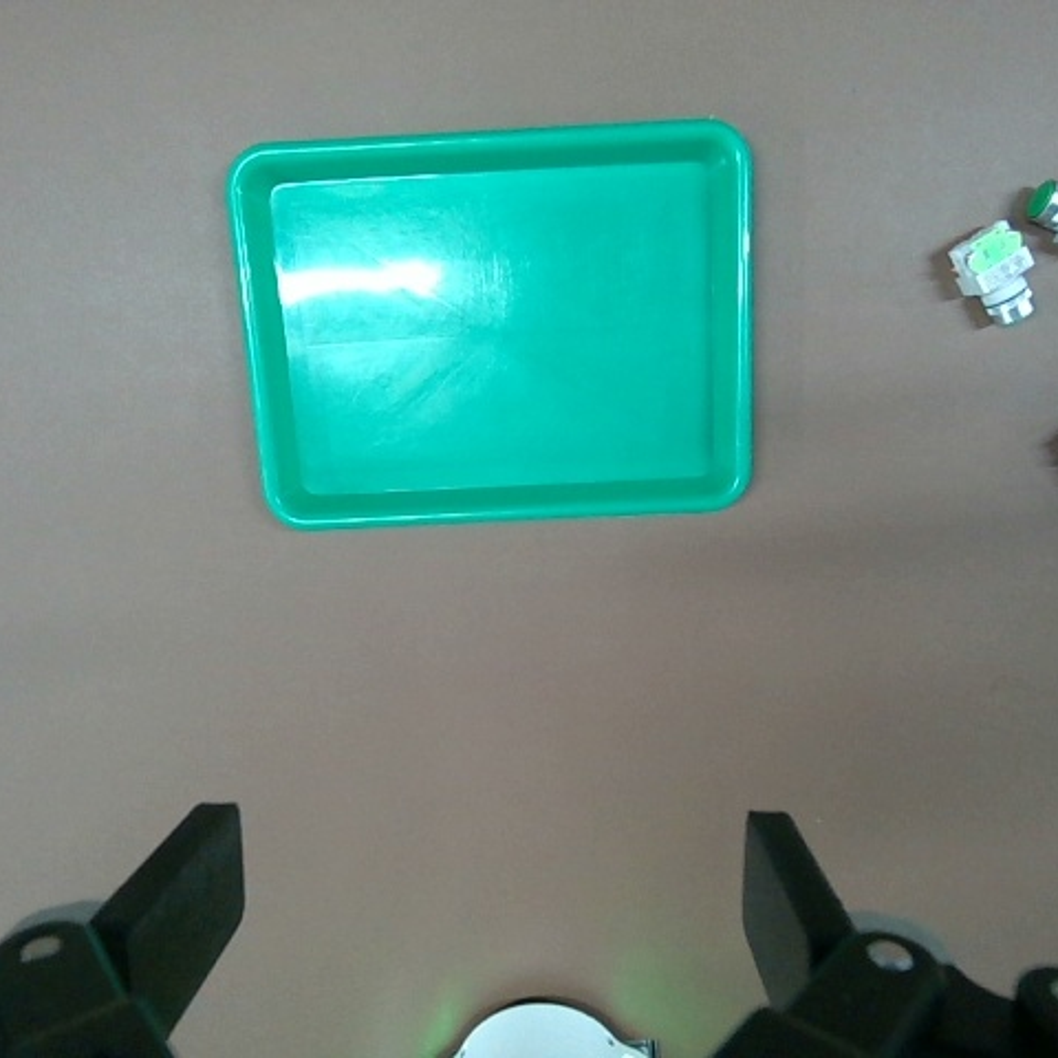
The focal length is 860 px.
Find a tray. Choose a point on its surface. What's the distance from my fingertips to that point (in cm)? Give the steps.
Where the fingertips would meet: pixel (495, 861), depth ≈ 16.4 cm
Tray: pixel (501, 320), depth ≈ 58.7 cm
Forward = object depth − fingertip depth = 58.7 − 16.4 = 42.3 cm
Right of the fingertips ≈ -2.2 cm
Down from the fingertips ≈ -21.2 cm
Distance = √(forward² + right² + down²) = √(42.3² + (-2.2)² + (-21.2)²) = 47.4 cm
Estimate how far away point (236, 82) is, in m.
0.551
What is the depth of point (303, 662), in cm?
64.5
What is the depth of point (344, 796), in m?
0.672
